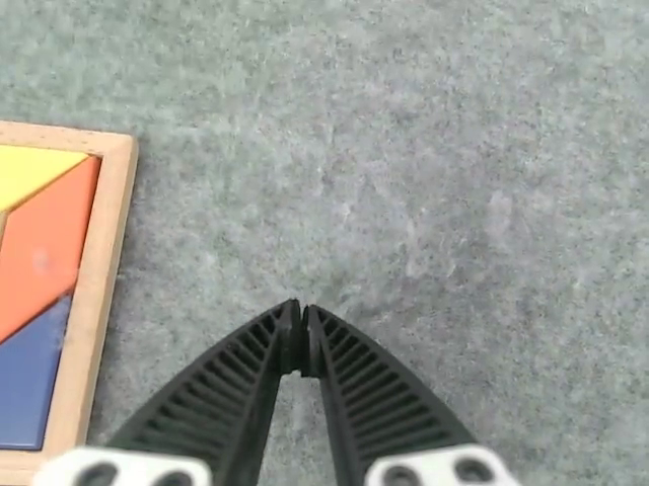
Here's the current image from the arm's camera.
The camera sees the point at (169, 253) at a depth of 179 mm.
The range from the camera to the point at (420, 255) is 192 mm.
In camera coordinates, the point at (611, 296) has a depth of 197 mm.
Seen from the camera, the point at (190, 222) lies at a depth of 183 mm.
The camera is separated from the point at (185, 361) by 168 mm.
The distance of the point at (169, 253) from the point at (611, 296) is about 184 mm.
The distance separating the point at (420, 255) and the point at (470, 325) is roughly 34 mm.
